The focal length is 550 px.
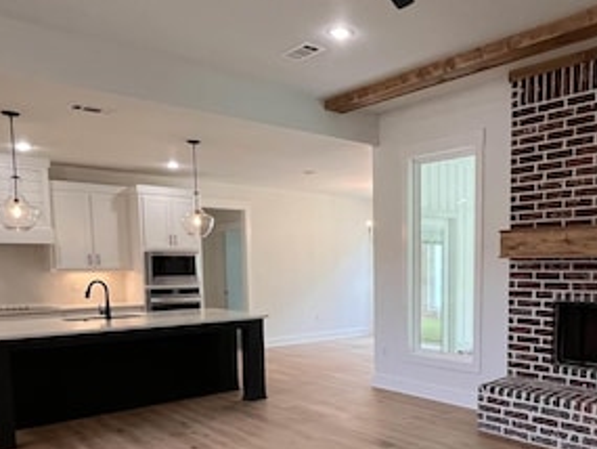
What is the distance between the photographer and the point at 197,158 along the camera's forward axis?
276 inches

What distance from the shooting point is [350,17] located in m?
3.78

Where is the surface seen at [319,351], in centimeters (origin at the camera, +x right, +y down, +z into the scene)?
(37, 201, 835)

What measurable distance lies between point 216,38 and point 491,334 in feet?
10.5

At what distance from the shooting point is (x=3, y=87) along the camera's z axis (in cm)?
447

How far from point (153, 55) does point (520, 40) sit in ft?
8.87

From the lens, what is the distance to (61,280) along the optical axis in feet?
25.0

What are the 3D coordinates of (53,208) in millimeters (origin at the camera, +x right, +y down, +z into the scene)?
(-2792, -79, 7299)

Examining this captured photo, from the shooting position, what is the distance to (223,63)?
479 cm

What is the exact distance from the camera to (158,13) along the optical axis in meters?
3.95

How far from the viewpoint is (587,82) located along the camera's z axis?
3943mm

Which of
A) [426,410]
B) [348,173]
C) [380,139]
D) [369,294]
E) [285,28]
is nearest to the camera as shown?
[285,28]

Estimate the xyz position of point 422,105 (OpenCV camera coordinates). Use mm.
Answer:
(1260, -1116, 5486)

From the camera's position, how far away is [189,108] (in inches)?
190

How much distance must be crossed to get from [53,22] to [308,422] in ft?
11.0

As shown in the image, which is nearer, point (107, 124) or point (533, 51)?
point (533, 51)

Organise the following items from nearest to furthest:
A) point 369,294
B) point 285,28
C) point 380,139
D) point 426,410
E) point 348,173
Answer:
1. point 285,28
2. point 426,410
3. point 380,139
4. point 348,173
5. point 369,294

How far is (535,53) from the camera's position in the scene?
3947 millimetres

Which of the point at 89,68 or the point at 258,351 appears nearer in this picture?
the point at 89,68

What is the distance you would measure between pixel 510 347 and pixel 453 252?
129 cm

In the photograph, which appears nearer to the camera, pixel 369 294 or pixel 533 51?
pixel 533 51

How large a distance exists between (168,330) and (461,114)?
130 inches

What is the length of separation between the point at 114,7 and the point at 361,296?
732 centimetres
